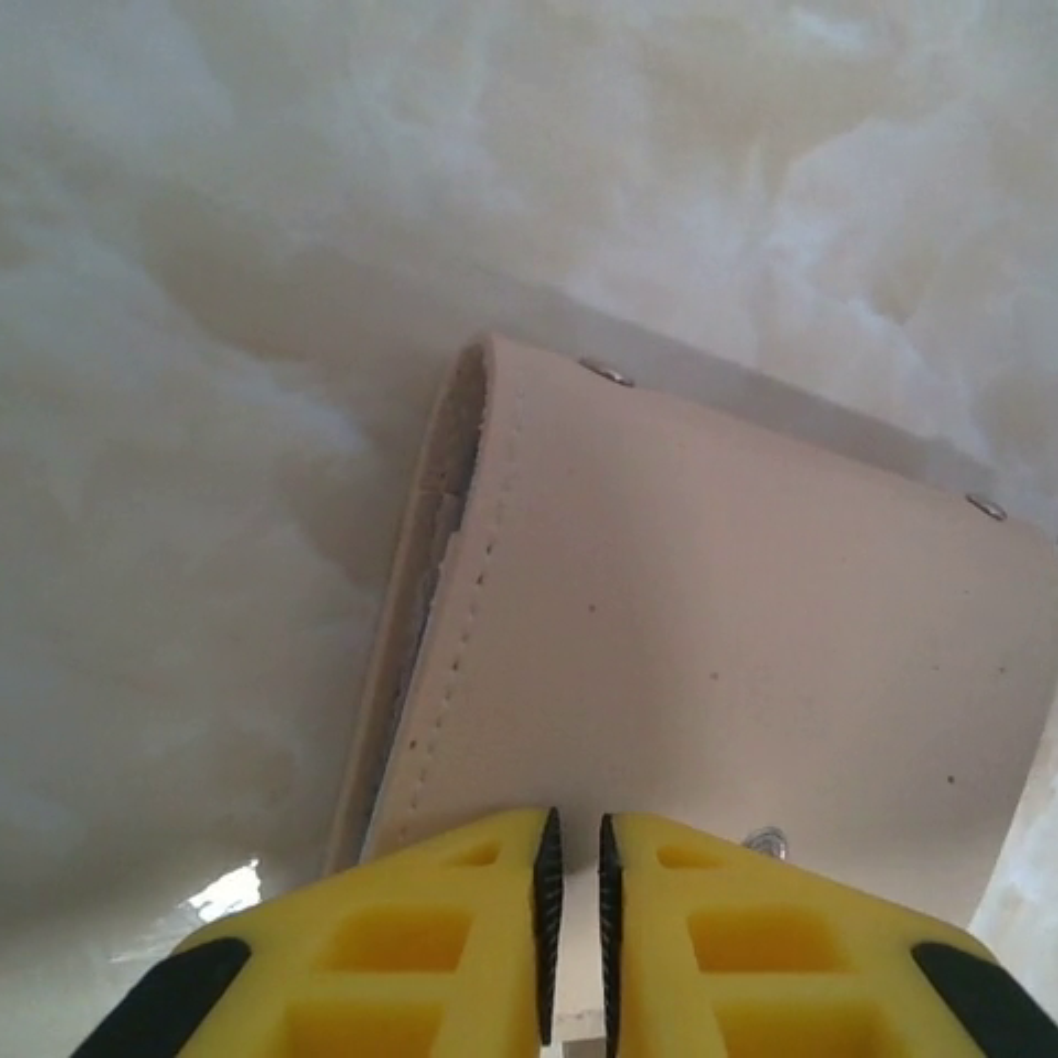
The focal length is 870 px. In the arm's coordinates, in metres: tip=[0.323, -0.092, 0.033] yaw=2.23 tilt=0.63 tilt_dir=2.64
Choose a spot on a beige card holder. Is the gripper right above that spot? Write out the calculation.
Beige card holder: pixel (666, 607)
Spot straight below the gripper: (570, 845)
Gap right in the image ≈ 0.012 m
Gap up in the image ≈ 0.025 m
Image right, in the arm's axes = (cos(yaw), sin(yaw)) = (cos(2.23), sin(2.23)) = (-0.612, 0.790)
Image up, in the arm's axes = (-sin(yaw), cos(yaw)) = (-0.790, -0.612)
Move = gap right × image right + gap up × image up = 0.012 × (-0.612, 0.790) + 0.025 × (-0.790, -0.612) = (-0.027, -0.006) m
Target = tip + move = (0.323, -0.092) + (-0.027, -0.006) = (0.296, -0.098) m
Length of the move = √((-0.027)² + (-0.006)²) = 0.028 m
Lined up (within 0.02 m)? 0.028 ≥ 0.02, so no
